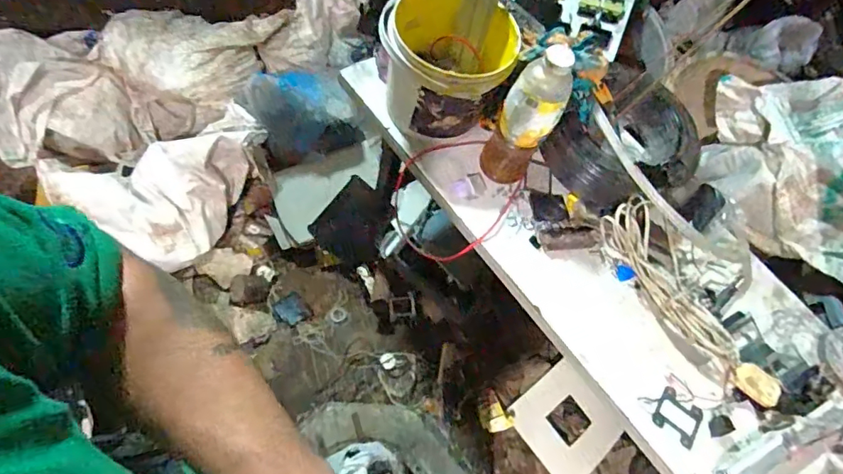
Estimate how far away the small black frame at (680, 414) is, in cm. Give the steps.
Endpoints: (652, 399), (698, 434)
Actual span: about 8.1 cm
Span in pixels = sqrt((698 - 652)^2 + (434 - 399)^2) = 58 px
Focal length: about 510 px
Distance from the camera = focal length * actual span / span in pixels = 510 * 8.1 / 58 = 71.2 cm
